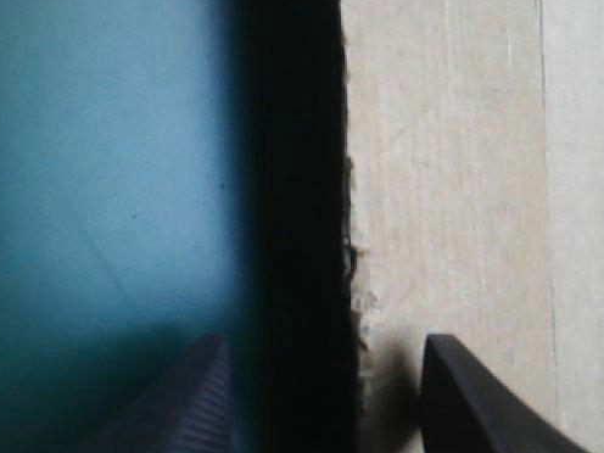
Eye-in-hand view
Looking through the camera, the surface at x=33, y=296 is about 0.118 metres away.
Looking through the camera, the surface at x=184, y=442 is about 0.084 metres away.
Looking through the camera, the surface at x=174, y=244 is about 0.130 metres away.
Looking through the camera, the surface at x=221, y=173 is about 0.134 metres away.
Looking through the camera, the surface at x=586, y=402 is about 0.203 metres away.
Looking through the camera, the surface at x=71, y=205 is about 0.121 metres away.
